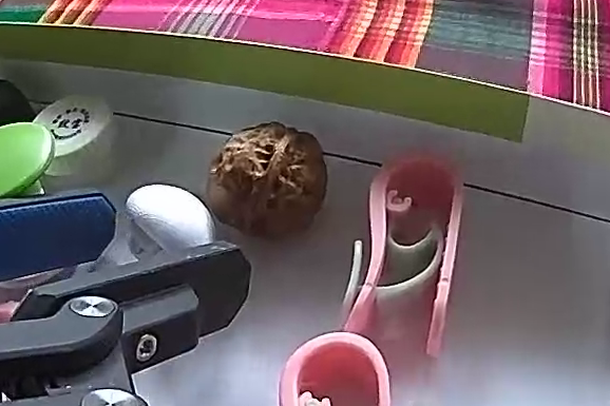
Would rotating the camera to the right push the pink clip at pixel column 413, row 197 further from the centre of view?
no

In the camera image, which one lacks the other on its right side: the pink clip or the brown ball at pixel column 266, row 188?
the pink clip

